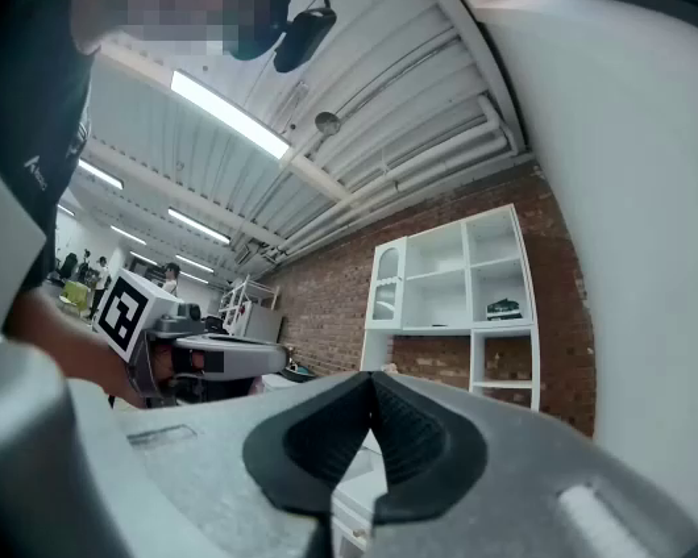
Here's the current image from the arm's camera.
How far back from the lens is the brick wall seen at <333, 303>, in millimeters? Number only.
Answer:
2460
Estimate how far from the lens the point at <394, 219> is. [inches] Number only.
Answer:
84.5
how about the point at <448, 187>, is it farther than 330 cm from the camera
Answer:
no
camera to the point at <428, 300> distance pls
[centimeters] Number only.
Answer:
137.7
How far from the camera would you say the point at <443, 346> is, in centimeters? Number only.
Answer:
123.8
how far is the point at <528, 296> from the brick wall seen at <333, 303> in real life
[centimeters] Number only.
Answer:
203.8
